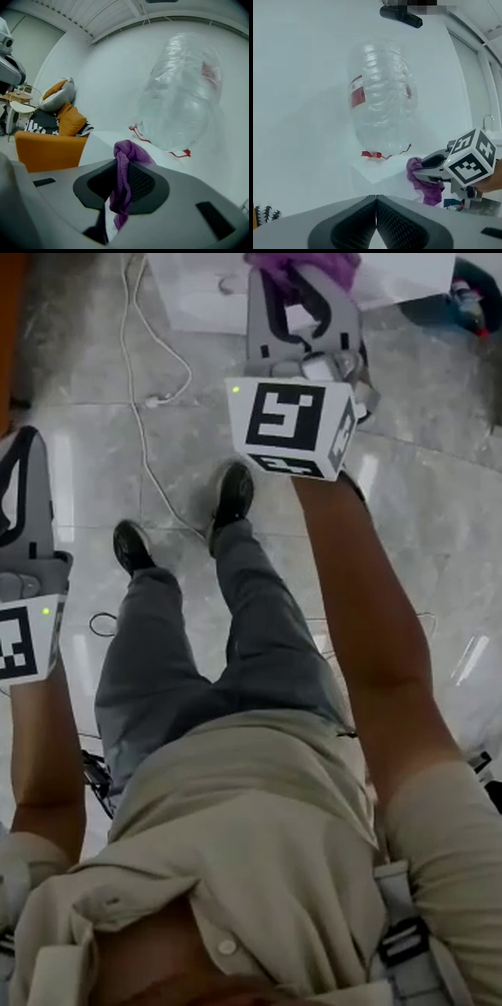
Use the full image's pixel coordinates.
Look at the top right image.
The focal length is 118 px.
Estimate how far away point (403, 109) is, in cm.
39.8
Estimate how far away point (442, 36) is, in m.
1.133
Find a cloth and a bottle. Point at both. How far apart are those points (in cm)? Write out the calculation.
Cloth: pixel (420, 184), depth: about 31.2 cm
Bottle: pixel (381, 99), depth: about 38.0 cm
Offset across the image: about 27.9 cm
Depth offset = 38.0 - 31.2 = 6.8 cm
Distance = sqrt(offset across the image^2 + depth offset^2) = sqrt(27.9^2 + 6.8^2) = 28.7 cm
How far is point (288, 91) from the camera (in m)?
0.544
